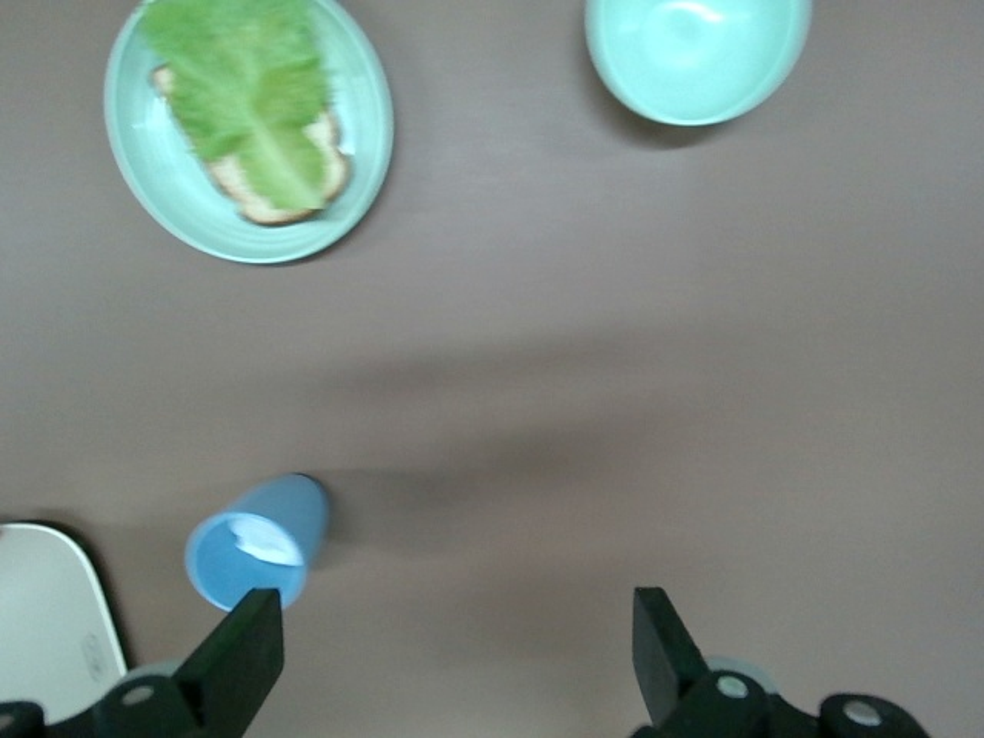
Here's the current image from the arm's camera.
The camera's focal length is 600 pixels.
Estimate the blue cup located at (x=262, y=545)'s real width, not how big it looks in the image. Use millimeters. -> Approximately 111mm.
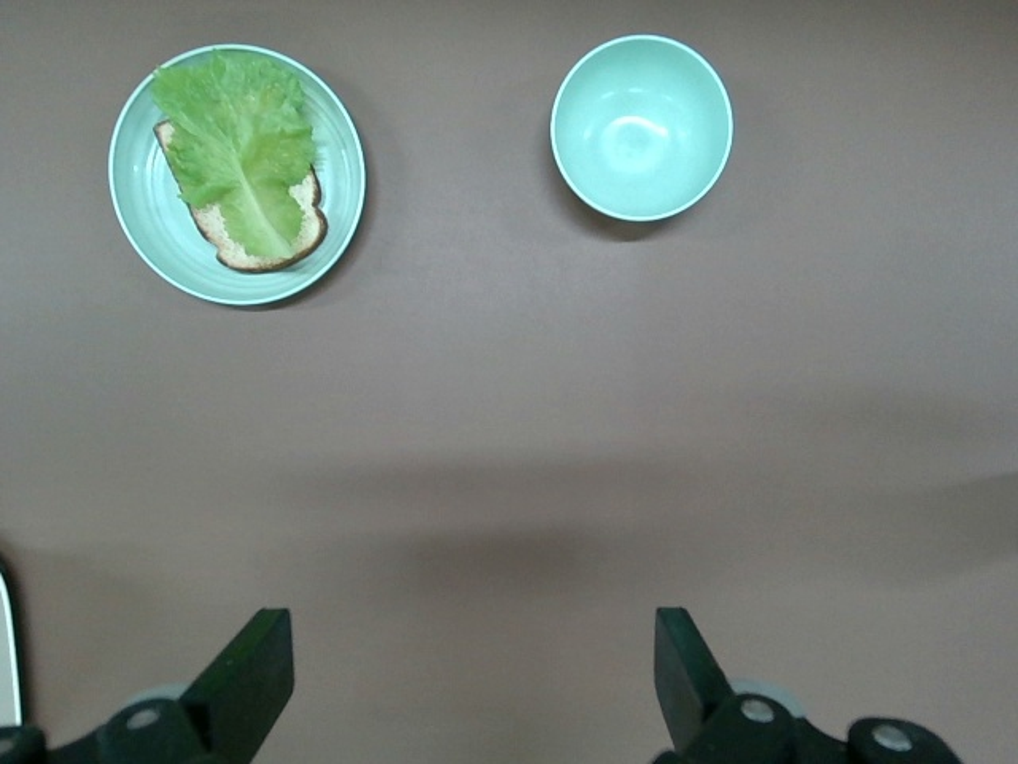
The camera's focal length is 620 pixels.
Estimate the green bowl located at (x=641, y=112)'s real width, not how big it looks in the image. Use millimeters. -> Approximately 136mm.
